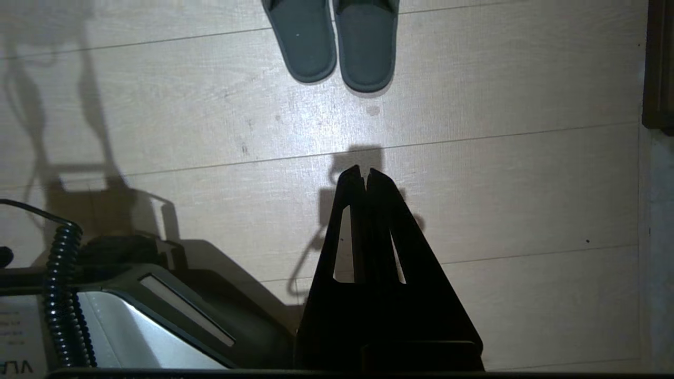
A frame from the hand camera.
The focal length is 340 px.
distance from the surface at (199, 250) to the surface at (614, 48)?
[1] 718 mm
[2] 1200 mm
[1] 718 mm

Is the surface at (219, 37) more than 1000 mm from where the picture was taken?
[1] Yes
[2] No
[2] No

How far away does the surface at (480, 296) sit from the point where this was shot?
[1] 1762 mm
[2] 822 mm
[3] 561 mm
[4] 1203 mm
[3] 561 mm

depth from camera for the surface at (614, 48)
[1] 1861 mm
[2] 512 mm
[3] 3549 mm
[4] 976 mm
[2] 512 mm

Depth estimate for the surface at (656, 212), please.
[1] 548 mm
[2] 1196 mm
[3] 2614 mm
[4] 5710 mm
[1] 548 mm

